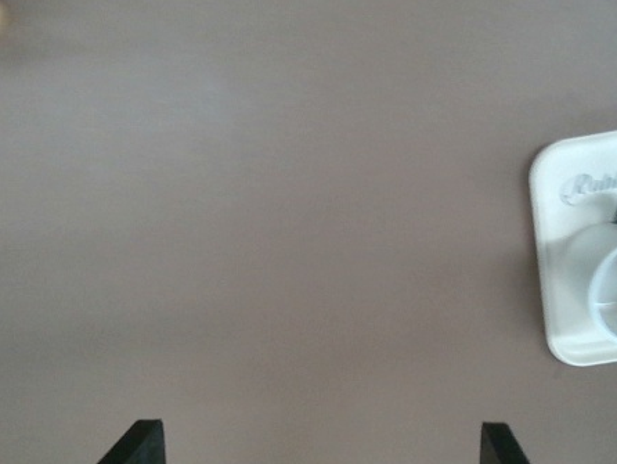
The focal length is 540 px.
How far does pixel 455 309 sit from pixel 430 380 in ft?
0.26

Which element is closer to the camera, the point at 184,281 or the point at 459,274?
the point at 459,274

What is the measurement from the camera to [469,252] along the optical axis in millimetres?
501

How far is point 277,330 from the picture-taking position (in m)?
0.54

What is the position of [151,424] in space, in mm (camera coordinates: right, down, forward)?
(-42, 52, 147)

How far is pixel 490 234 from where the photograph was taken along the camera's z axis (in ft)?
1.63

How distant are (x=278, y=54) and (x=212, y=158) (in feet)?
0.37

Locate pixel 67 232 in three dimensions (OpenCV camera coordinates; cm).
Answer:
(-23.7, 0.1, 55.0)

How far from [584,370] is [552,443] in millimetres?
86

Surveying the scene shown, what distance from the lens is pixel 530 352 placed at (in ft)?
1.68

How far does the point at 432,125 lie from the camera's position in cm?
48.4

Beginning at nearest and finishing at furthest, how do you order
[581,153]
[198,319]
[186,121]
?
[581,153] → [186,121] → [198,319]

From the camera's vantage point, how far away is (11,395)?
0.59 m

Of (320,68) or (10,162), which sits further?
(10,162)

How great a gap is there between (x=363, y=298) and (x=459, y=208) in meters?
0.13

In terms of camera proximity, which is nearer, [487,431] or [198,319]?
[487,431]

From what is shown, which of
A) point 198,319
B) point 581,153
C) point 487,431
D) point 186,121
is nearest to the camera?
point 487,431

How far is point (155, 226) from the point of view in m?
0.54

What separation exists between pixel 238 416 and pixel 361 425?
0.13m

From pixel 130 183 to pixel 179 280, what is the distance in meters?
0.10

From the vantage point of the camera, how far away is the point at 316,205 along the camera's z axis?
512 millimetres

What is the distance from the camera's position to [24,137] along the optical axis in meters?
0.54

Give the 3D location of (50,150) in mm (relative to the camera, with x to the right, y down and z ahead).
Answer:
(-246, -78, 537)
